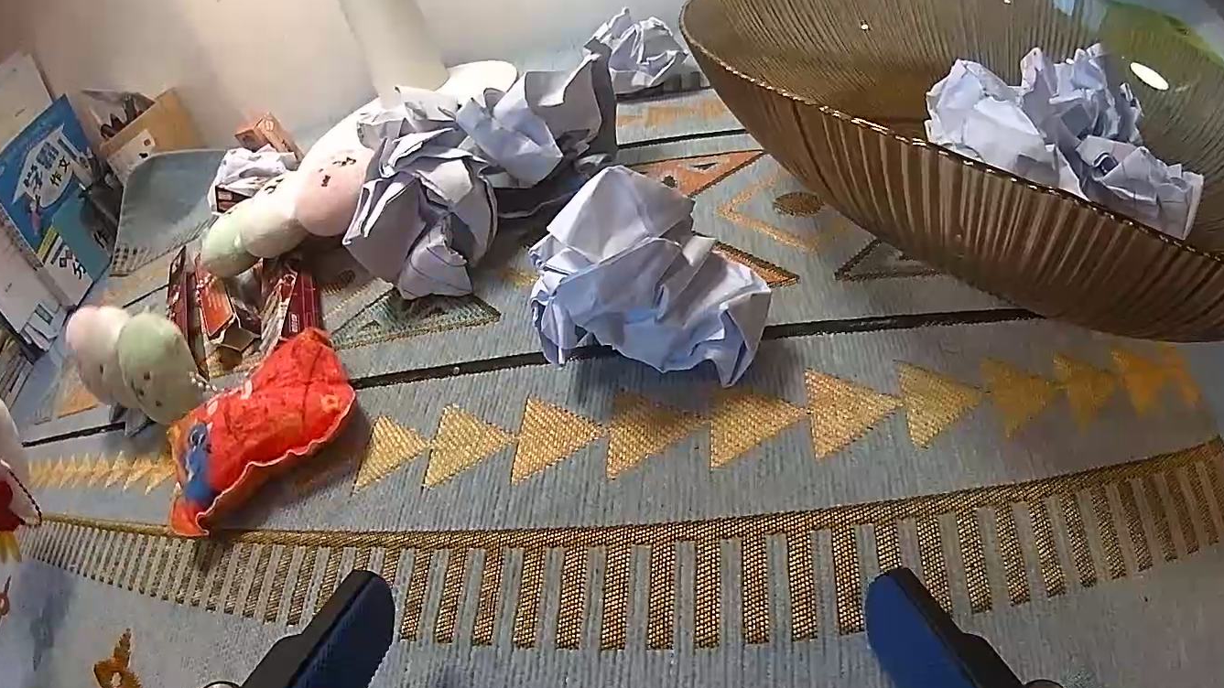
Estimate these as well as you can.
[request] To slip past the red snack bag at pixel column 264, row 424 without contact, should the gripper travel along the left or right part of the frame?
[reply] Right.
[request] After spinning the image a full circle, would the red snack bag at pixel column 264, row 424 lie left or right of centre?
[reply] Left.
